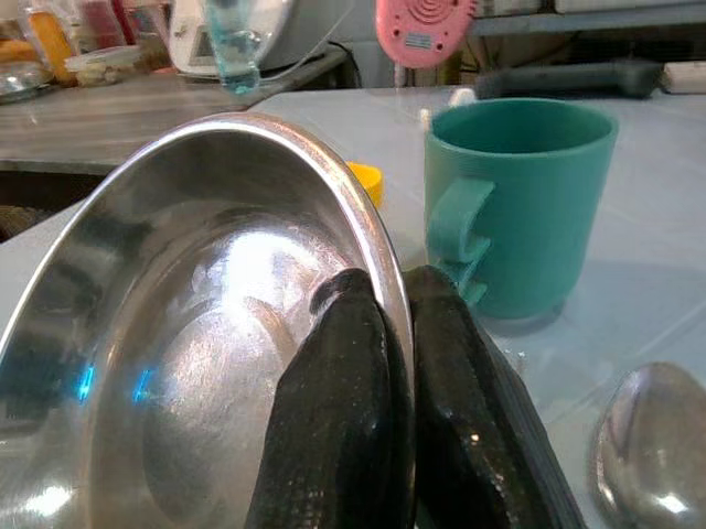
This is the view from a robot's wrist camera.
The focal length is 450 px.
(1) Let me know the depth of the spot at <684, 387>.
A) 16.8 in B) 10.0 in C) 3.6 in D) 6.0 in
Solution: D
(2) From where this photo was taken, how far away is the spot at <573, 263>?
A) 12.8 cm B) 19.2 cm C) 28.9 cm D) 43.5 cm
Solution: B
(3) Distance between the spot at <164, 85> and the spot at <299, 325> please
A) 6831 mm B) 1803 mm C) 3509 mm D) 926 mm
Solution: D
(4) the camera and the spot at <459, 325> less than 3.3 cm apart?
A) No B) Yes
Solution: A
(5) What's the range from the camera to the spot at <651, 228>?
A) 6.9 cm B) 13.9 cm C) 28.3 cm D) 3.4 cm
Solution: C
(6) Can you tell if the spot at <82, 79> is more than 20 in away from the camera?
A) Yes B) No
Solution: A
